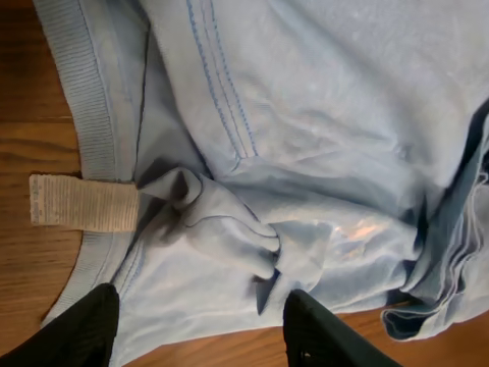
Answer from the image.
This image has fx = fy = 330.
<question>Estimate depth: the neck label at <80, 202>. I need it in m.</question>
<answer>0.155</answer>
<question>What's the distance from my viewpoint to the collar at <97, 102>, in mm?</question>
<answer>134</answer>
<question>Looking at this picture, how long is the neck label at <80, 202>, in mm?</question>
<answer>49</answer>
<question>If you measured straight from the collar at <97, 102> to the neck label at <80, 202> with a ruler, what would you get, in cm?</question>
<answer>4.9</answer>
